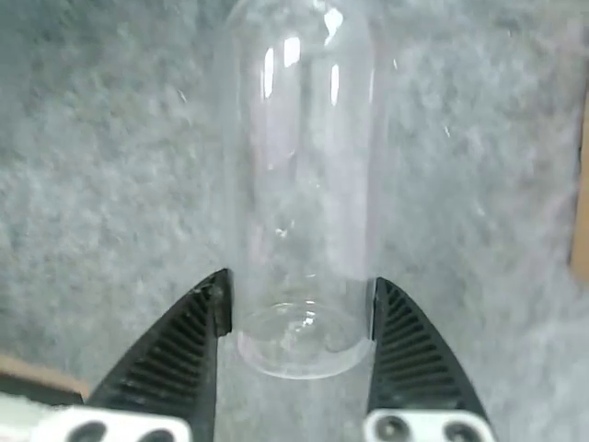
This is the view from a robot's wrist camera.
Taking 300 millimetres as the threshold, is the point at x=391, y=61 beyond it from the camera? No
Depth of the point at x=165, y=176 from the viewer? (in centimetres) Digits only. 15.3
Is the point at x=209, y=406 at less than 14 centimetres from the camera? Yes
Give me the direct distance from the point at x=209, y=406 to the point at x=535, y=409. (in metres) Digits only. 0.196
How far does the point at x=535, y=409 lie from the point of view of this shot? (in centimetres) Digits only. 21.3
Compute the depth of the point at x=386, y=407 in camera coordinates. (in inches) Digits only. 3.3
